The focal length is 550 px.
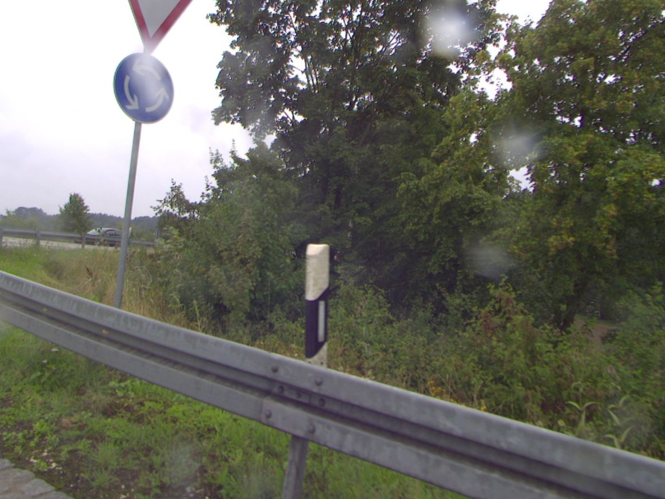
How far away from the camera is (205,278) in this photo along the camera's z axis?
334 inches

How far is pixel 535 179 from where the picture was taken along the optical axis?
337 inches

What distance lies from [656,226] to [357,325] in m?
4.54

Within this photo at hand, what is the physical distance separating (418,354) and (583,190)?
291cm

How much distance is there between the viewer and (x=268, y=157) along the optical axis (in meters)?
12.3

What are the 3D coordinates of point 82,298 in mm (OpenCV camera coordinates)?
(-4976, 942, 10615)

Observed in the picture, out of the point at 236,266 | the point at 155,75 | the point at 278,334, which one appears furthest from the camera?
the point at 278,334

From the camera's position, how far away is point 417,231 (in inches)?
533

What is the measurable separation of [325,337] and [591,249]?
13.7ft

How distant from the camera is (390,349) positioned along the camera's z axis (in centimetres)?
781

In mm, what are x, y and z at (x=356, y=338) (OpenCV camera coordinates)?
(306, 1184, 7758)

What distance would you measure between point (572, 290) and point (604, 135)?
204cm

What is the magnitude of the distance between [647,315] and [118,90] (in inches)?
234

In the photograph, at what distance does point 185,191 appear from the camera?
13662mm

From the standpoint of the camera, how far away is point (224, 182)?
13201mm

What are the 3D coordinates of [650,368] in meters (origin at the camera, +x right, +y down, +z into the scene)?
(3.41, 1.23, 6.34)

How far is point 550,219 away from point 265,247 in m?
4.22

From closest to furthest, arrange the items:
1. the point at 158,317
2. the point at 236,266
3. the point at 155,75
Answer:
the point at 155,75 → the point at 236,266 → the point at 158,317

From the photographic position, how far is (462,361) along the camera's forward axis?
21.8 feet

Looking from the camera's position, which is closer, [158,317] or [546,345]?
[546,345]

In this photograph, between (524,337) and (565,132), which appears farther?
(565,132)

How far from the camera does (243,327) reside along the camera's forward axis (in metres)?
7.65

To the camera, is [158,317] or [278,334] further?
[278,334]
